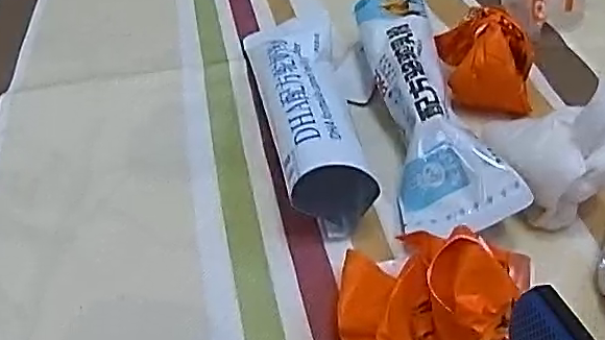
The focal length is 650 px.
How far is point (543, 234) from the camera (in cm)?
20.8
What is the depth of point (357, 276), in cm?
18.2
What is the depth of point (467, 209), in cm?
20.4
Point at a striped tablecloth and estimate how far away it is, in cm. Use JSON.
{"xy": [38, 173], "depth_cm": 24.7}
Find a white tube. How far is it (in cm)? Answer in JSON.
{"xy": [309, 121], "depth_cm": 21.9}
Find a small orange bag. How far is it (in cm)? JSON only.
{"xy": [486, 58], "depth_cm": 24.8}
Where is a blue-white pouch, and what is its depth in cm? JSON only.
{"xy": [434, 121], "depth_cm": 21.9}
